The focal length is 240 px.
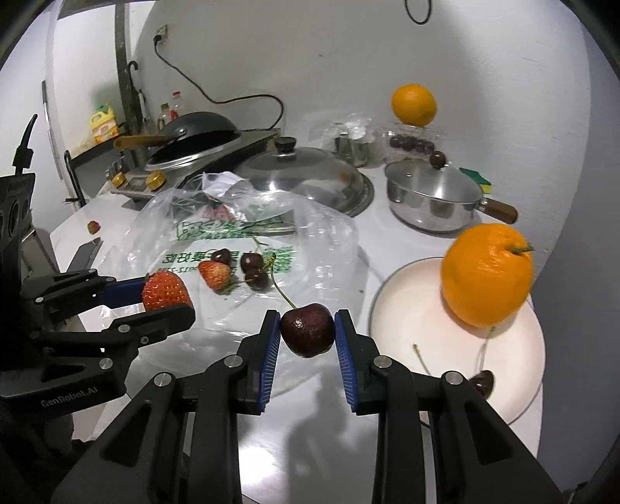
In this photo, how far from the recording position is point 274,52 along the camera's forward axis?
1.669 ft

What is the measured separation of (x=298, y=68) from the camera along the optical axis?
1.706 ft

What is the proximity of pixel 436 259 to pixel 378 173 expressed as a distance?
0.342 meters

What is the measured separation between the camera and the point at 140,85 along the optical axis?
763 millimetres

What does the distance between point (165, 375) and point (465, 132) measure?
0.672 m

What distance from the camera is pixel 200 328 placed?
0.716ft

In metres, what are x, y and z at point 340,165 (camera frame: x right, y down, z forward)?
(0.060, -0.156, 0.398)

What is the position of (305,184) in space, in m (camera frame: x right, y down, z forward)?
(-0.002, -0.109, 0.366)

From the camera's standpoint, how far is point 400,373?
69 mm

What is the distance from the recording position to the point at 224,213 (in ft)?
1.086

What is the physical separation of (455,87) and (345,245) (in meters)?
0.526

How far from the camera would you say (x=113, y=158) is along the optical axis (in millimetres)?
917

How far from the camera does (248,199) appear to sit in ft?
1.003

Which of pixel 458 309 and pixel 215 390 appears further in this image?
pixel 458 309

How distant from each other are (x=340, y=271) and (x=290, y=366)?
0.303ft

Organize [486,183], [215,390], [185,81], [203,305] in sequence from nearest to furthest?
[215,390] → [203,305] → [486,183] → [185,81]

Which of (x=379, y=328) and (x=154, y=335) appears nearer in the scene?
(x=154, y=335)

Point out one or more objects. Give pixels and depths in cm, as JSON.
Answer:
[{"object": "white round plate", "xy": [407, 310], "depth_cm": 20.9}, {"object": "dark round cherry", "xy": [308, 330], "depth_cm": 10.8}]
